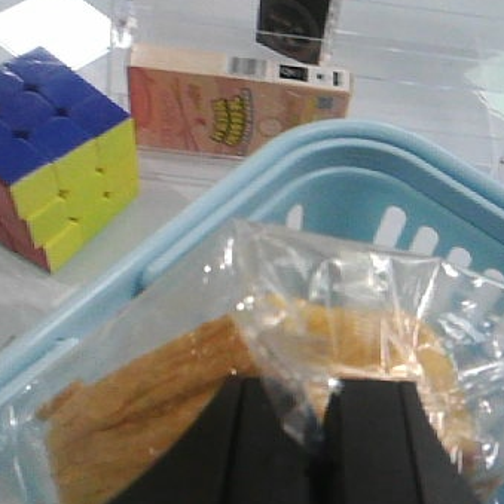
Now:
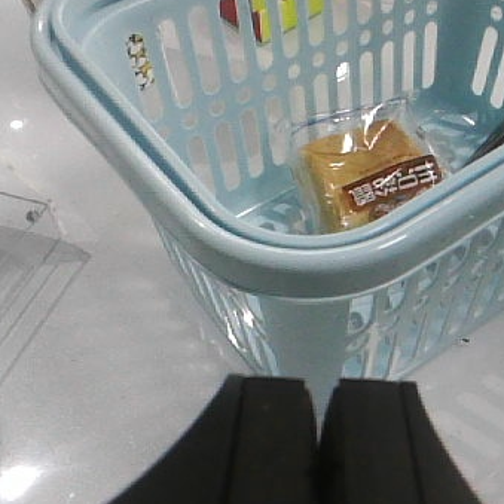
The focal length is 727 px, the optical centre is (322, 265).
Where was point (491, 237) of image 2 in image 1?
out of view
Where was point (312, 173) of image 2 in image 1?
out of view
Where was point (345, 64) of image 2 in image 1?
hidden
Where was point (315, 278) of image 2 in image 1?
out of view
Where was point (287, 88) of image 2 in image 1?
hidden
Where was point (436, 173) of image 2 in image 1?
out of view
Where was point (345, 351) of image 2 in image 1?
out of view
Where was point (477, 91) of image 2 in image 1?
hidden
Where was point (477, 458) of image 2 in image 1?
out of view
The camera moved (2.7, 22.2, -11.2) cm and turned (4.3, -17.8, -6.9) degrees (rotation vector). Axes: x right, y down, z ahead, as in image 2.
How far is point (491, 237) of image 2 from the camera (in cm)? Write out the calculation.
In image 1: out of view, so can't triangulate
Estimated depth: about 33.0 cm
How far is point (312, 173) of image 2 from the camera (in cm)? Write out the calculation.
In image 1: out of view, so can't triangulate
Estimated depth: about 45.0 cm
